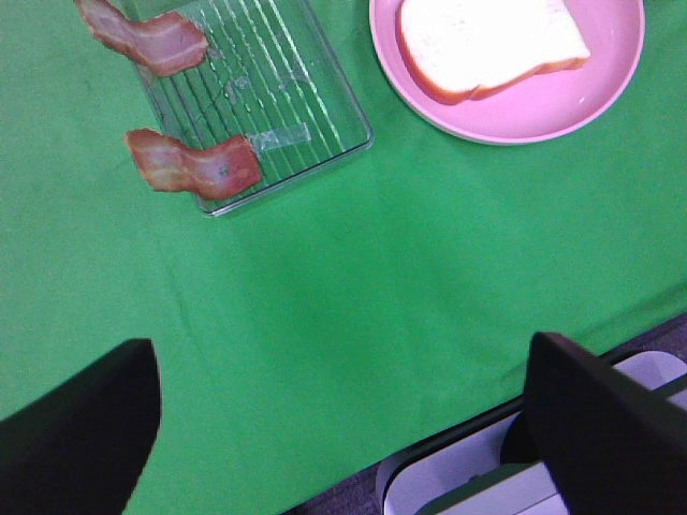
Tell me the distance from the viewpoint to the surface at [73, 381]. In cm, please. It's about 9.6 centimetres away.
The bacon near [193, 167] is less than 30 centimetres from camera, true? no
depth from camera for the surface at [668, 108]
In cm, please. I'd say 43.2 centimetres.
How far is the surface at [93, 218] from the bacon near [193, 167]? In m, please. Around 0.090 metres, point to point.
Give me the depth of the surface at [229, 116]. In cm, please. It's roughly 41.9 centimetres from the lens.
